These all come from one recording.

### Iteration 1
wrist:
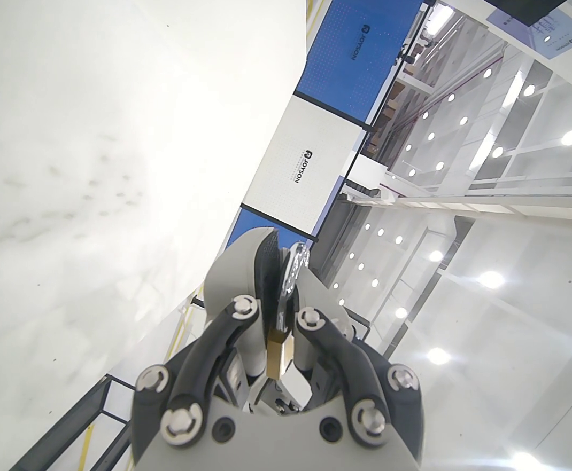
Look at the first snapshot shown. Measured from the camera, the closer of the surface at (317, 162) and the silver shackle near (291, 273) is the silver shackle near (291, 273).

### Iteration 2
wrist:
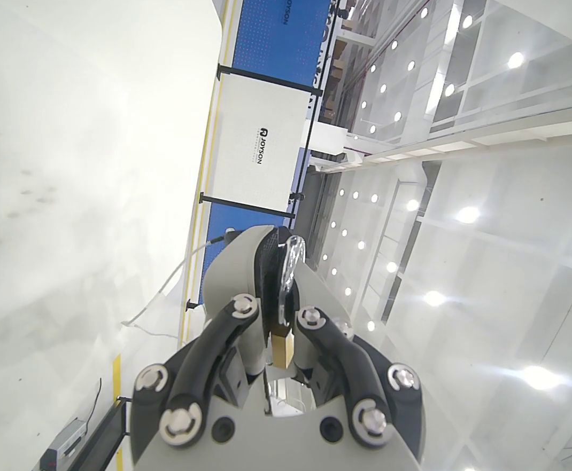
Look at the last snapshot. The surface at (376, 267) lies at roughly 19 ft from the camera.

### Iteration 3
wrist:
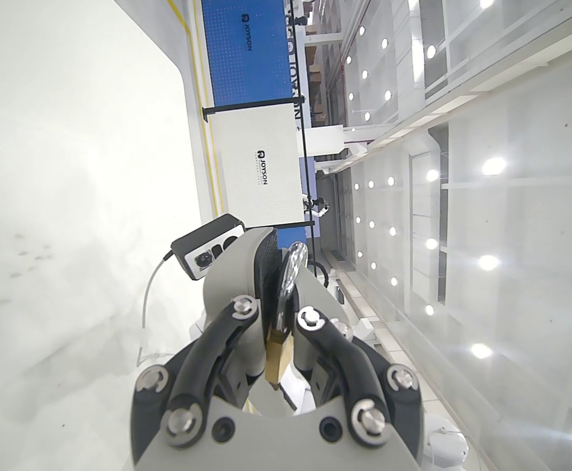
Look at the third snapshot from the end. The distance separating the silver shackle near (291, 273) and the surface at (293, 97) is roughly 11 ft.
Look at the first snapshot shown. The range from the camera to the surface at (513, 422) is 10 ft.
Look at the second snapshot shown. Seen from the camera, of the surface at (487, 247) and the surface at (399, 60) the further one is the surface at (399, 60).
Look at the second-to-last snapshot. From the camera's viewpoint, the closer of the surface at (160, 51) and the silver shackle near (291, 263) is the silver shackle near (291, 263).
